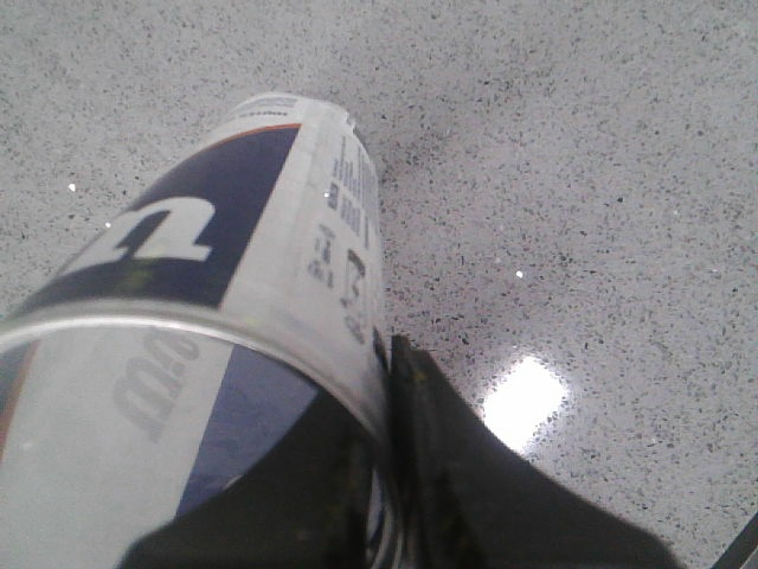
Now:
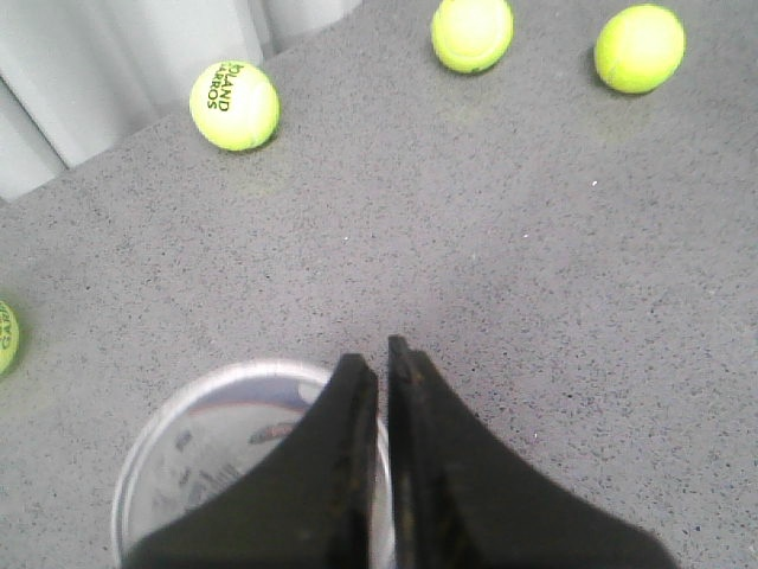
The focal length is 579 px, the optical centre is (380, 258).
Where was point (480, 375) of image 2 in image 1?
[382, 70]
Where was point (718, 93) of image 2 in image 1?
out of view
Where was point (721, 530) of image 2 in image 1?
[645, 195]
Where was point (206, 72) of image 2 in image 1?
out of view
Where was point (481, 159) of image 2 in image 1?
out of view
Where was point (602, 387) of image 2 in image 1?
[521, 63]
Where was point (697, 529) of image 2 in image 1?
[618, 197]
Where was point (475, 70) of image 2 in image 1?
out of view
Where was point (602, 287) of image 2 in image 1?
out of view
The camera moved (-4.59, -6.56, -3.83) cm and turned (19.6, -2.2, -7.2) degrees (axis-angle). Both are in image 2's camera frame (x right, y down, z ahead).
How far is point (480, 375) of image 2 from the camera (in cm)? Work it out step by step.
In image 1: (382, 70)
Lens distortion: small
Corrected for the turn = (382, 70) rotated by (-19.6, 2.2, 7.2) degrees = (414, 277)
Disparity in y = 277 - 375 = -98 px
Pixels from centre = 277 - 258 = 19 px
Depth = (focal length × move down - pixels from centre × move ahead) / disparity = (579 × (-6.56) - 19 × (-3.83)) / (-98) = (-3798.24 - (-72.77)) / (-98) = -3725.47 / (-98) = 38.0 cm
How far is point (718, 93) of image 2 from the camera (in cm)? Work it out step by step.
In image 1: out of view, so can't triangulate
Estimated depth ≈ 50.1 cm
